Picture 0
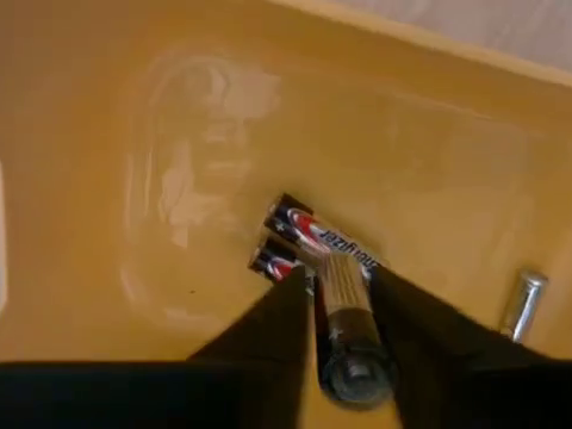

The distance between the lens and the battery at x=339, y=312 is 81 millimetres.
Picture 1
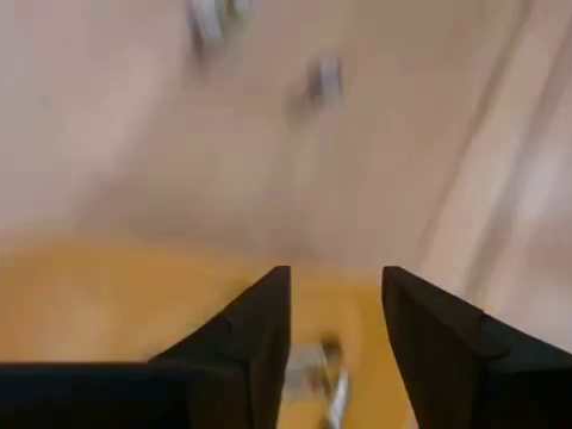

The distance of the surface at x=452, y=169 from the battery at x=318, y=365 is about 160 millimetres.
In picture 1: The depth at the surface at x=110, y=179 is 202 millimetres.
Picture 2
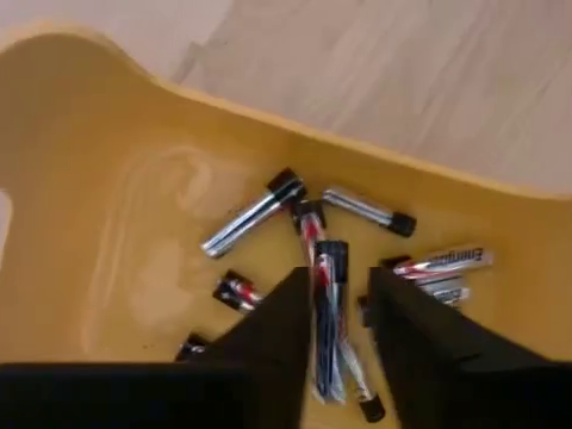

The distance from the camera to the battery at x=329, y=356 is 102 millimetres.
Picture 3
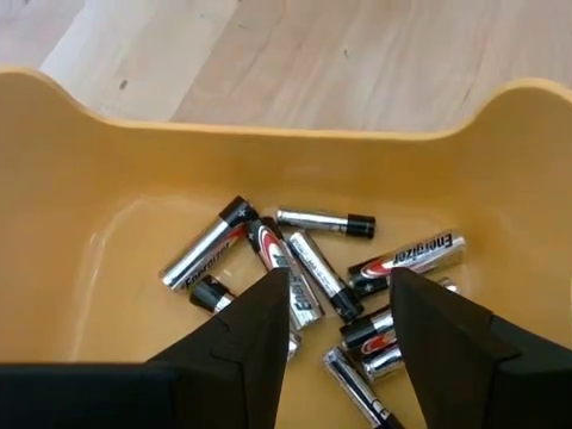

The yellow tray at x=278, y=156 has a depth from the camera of 155 millimetres.
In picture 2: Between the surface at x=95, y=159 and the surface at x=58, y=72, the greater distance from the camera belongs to the surface at x=95, y=159.
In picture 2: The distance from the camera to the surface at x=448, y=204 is 168 millimetres.
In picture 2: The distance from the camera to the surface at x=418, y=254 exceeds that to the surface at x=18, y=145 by 63 millimetres.
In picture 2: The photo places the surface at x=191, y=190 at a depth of 174 millimetres.
